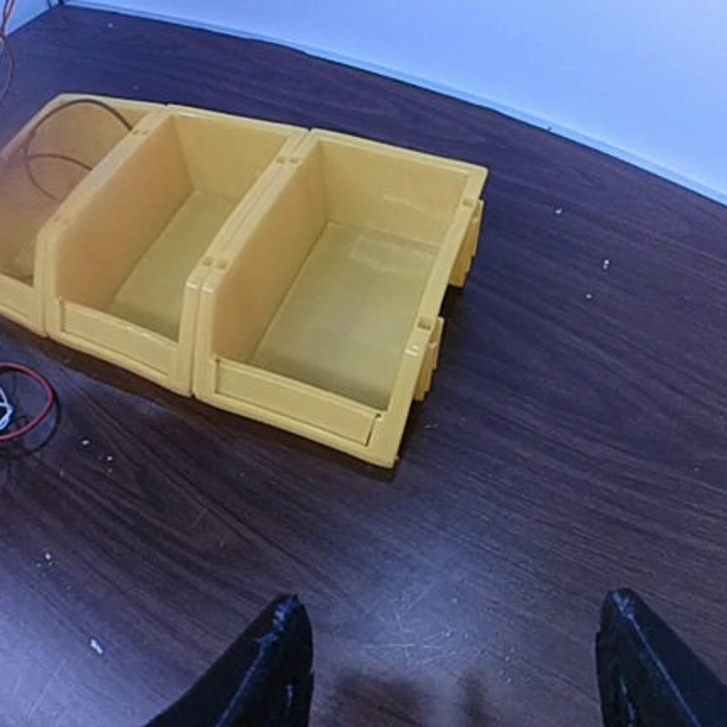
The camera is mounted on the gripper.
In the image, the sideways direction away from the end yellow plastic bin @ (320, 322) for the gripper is right.
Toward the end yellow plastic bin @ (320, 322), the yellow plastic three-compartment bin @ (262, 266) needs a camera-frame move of 2.7 centimeters to the right, 3.3 centimeters down and 3.6 centimeters forward.
